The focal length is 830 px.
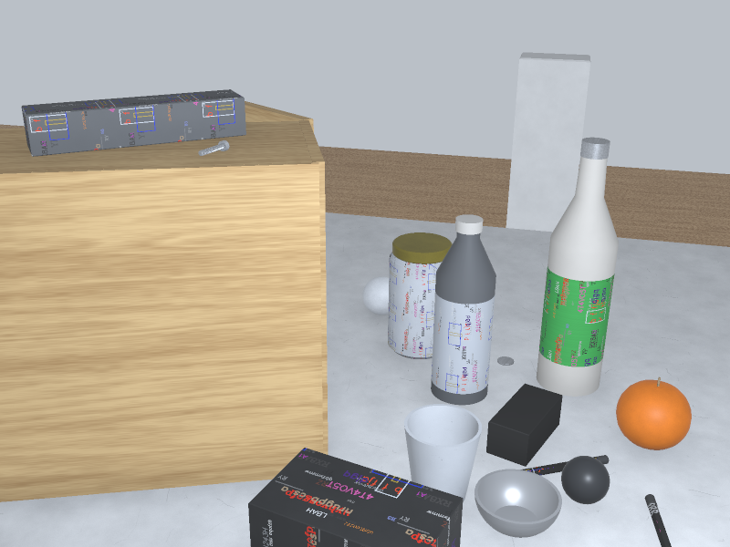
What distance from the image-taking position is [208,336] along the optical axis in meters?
0.77

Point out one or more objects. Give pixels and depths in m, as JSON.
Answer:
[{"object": "bolt", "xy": [219, 147], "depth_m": 0.746}, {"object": "box", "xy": [132, 121], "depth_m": 0.759}, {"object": "jar", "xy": [413, 292], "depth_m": 1.030}, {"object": "bottle", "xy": [464, 317], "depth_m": 0.927}]

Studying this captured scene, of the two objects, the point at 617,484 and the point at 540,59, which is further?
the point at 540,59

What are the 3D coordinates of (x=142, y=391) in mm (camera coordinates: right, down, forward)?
(-209, 111, 781)

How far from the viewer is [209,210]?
72.1 centimetres

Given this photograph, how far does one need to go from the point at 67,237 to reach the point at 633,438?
59.9 centimetres

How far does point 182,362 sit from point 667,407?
49.1cm

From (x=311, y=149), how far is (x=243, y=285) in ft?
0.46

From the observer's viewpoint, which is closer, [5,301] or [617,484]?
[5,301]

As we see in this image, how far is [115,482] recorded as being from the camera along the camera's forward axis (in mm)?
815

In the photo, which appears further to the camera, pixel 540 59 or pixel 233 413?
pixel 540 59

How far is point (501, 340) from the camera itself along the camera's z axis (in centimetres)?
112.2

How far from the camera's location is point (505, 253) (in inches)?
55.59

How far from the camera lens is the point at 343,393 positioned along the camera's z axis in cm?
99.4

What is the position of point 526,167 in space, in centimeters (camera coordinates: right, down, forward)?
(46.5, -30.5, 238.9)

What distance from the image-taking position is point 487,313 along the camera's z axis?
935 millimetres

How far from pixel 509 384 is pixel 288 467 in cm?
35.8

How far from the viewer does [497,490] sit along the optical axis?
803 millimetres
